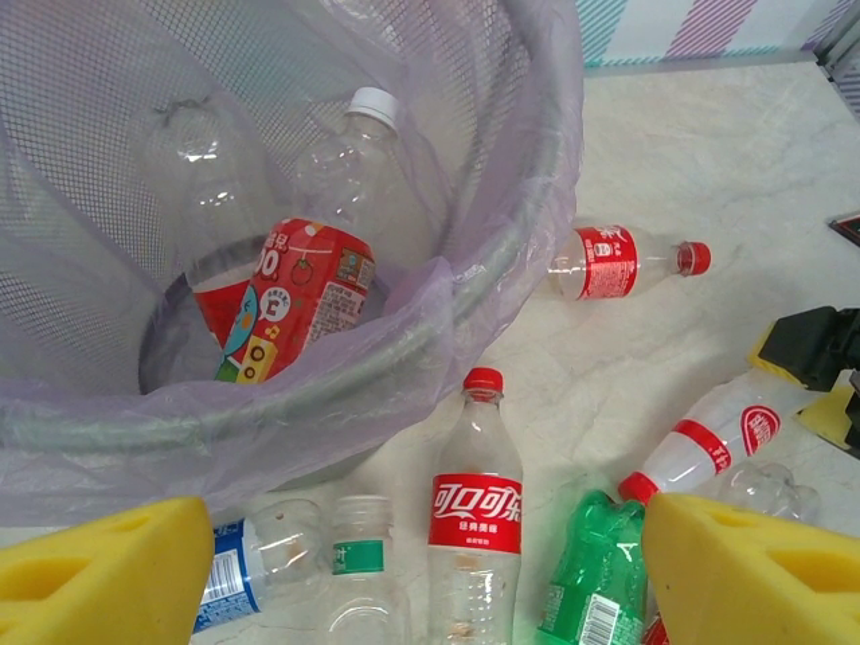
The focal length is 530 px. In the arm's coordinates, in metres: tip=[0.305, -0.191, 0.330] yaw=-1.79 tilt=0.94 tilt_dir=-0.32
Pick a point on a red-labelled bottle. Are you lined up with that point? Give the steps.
Red-labelled bottle: pixel (477, 518)
Where the gripper would land if lowered vertically: (367, 574)
Offset right in the image ~ 0.068 m
Offset up in the image ~ 0.032 m
Image right, in the arm's axes = (cos(yaw), sin(yaw)) = (cos(-1.79), sin(-1.79)) = (-0.217, -0.976)
Image up, in the arm's axes = (-sin(yaw), cos(yaw)) = (0.976, -0.217)
Move = offset right * image right + offset up * image up = 0.068 * (-0.217, -0.976) + 0.032 * (0.976, -0.217) = (0.016, -0.073) m
Target = tip + move = (0.305, -0.191) + (0.016, -0.073) = (0.321, -0.264) m
Distance to move = sqrt(0.016**2 + (-0.073)**2) = 0.075 m
Lined up (within 0.02 m)? 0.075 >= 0.02, so no
